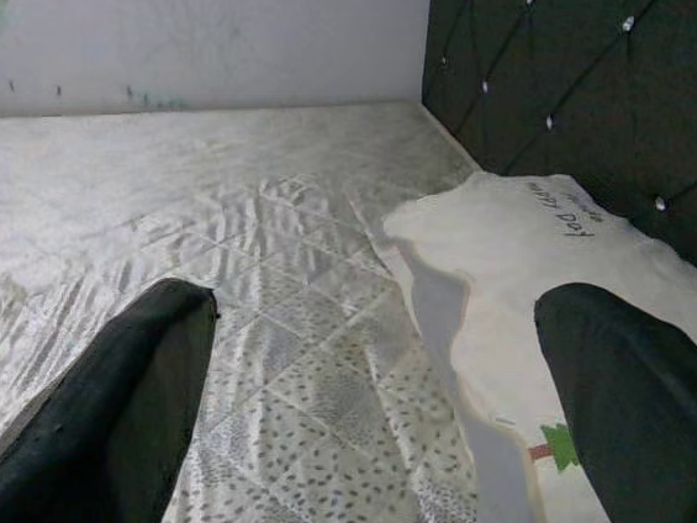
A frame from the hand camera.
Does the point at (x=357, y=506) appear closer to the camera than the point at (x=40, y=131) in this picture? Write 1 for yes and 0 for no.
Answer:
1
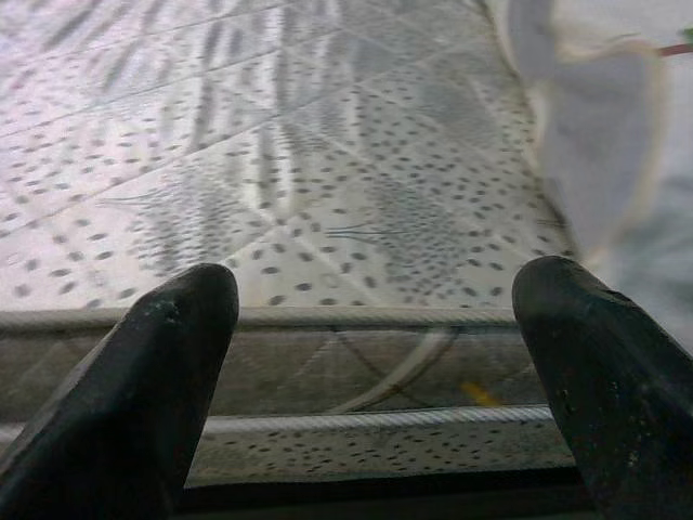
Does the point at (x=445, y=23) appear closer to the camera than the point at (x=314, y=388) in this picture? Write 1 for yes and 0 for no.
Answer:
0
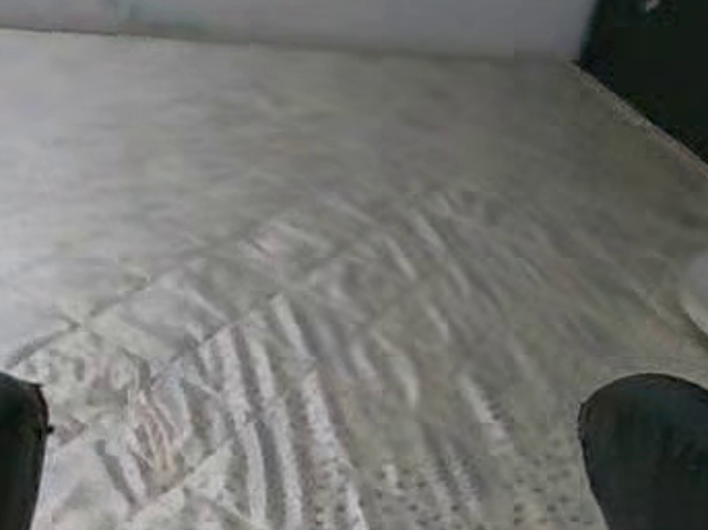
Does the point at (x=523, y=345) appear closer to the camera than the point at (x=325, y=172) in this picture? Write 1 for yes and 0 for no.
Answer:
1
